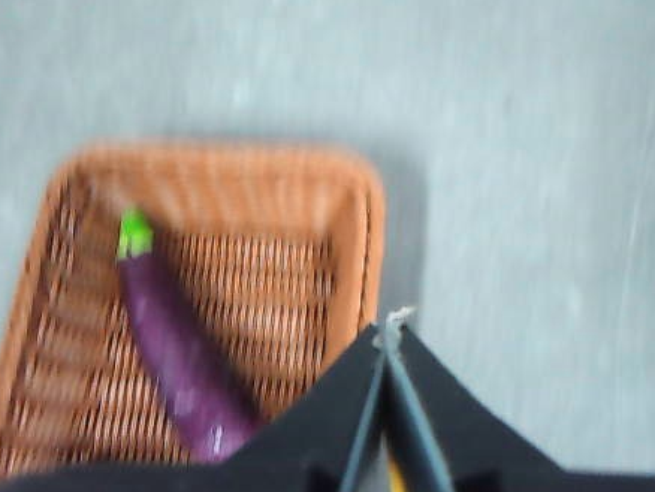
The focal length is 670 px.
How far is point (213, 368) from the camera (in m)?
0.350
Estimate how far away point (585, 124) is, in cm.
44.4
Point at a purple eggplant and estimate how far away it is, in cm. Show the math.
Location: (211, 411)
Endpoints: (141, 354), (197, 323)
Size in the image = √((197 − 141)² + (354 − 323)²) = 64 px
Physical size ≈ 3.4 cm
Depth = focal length × physical size / size in the image = 670 × 3.4 / 64 = 35.6 cm
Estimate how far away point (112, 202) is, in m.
0.402
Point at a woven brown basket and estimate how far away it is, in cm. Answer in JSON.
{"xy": [268, 232], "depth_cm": 41.9}
